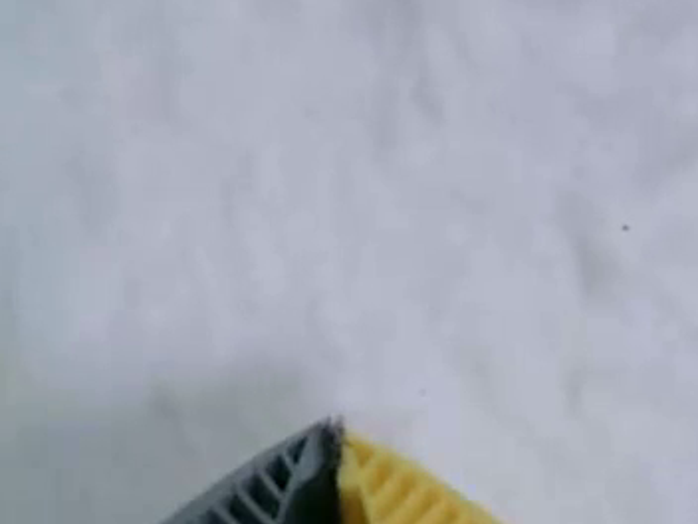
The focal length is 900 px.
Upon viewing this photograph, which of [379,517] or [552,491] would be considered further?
[552,491]

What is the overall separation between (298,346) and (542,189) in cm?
4.4

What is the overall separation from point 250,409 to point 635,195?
2.62 inches

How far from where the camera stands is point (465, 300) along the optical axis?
13.5 centimetres

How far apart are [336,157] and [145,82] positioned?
3.1 cm

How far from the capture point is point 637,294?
0.134 meters

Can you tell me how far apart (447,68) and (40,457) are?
0.084 meters

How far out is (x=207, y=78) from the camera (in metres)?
0.139

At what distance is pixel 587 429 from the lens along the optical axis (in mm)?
132

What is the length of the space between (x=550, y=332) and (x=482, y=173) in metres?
0.026

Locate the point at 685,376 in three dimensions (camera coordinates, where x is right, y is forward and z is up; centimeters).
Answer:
(5.0, 13.3, -1.7)

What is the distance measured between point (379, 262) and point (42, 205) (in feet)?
0.168

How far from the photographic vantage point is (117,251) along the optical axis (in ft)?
0.446

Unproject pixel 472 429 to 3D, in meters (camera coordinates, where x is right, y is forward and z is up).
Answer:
(0.018, 0.132, -0.025)

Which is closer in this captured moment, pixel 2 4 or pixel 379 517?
pixel 379 517

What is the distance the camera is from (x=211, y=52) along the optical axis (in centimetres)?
14.0

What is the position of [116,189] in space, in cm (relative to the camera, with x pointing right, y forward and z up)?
(-3.5, 13.7, 1.1)

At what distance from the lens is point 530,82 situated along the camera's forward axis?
0.139m

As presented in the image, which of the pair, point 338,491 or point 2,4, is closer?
point 338,491

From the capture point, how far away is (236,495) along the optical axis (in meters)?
0.108

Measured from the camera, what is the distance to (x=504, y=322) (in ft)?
0.440
